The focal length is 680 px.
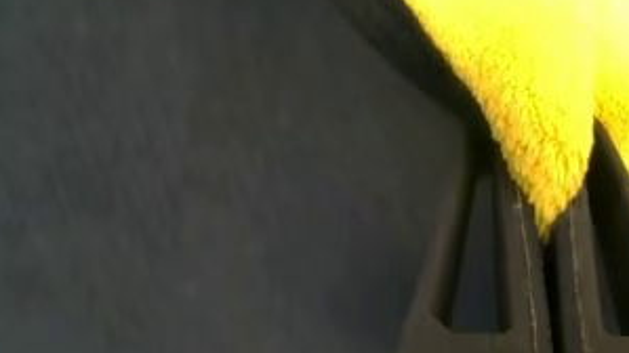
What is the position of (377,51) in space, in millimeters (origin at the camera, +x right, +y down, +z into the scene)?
(19, -36, 197)

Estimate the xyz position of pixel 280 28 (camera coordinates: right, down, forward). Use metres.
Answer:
(-0.008, -0.041, 0.194)

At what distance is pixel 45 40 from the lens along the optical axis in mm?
191

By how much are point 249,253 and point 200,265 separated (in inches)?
0.55

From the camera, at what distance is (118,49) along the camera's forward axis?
0.192 meters

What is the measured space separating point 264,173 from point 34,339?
79 millimetres

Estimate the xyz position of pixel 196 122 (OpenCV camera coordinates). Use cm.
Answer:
(-3.1, -1.5, 19.8)

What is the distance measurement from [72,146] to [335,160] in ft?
0.231

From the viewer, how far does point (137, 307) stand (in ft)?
0.677

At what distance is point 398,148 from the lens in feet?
0.668

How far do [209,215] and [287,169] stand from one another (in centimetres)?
2.6

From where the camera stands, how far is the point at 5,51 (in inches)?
7.49

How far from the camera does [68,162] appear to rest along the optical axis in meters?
0.197

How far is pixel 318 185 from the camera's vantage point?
204mm

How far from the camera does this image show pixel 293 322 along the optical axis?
0.212 m

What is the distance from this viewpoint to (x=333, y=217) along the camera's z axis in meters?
0.206

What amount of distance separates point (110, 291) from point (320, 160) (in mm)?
70
